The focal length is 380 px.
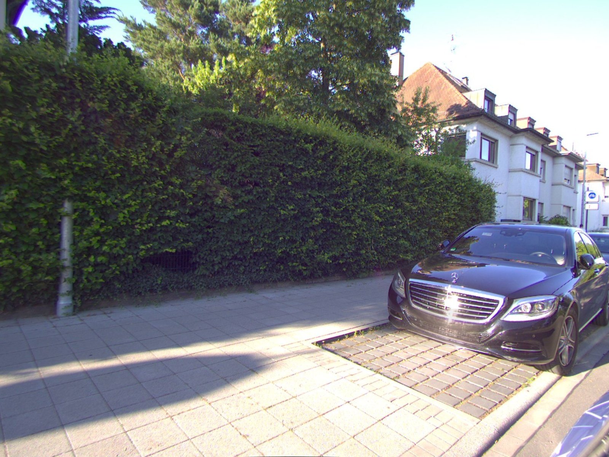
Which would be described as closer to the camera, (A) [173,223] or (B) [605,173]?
(A) [173,223]

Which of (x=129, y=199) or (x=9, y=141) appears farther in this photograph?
(x=129, y=199)

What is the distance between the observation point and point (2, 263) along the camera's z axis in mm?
4148

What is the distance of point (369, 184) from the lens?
8262mm

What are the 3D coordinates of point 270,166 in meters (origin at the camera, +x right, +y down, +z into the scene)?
(-0.58, -1.03, 6.46)

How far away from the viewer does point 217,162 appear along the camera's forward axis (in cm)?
587

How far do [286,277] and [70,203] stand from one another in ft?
12.8

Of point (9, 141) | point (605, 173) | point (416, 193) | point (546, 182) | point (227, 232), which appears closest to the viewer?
point (9, 141)

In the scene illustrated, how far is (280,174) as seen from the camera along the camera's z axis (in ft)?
21.9

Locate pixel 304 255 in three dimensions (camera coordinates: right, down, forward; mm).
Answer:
(3, 504, 7256)

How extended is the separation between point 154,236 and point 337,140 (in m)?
4.00

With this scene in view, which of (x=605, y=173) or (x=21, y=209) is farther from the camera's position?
(x=605, y=173)

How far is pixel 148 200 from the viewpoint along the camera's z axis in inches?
203

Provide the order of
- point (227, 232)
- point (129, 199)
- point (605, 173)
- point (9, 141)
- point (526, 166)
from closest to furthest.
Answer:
point (9, 141), point (129, 199), point (227, 232), point (526, 166), point (605, 173)

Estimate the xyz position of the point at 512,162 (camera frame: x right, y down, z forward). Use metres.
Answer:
(12.65, -3.90, 23.36)

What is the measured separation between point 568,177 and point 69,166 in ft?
112

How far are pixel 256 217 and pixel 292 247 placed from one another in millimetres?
1031

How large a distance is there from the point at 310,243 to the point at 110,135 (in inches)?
156

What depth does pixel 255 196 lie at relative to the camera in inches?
259

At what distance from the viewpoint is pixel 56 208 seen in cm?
449

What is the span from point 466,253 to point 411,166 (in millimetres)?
4623

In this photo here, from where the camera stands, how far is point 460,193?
37.7 feet

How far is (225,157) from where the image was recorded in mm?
6009
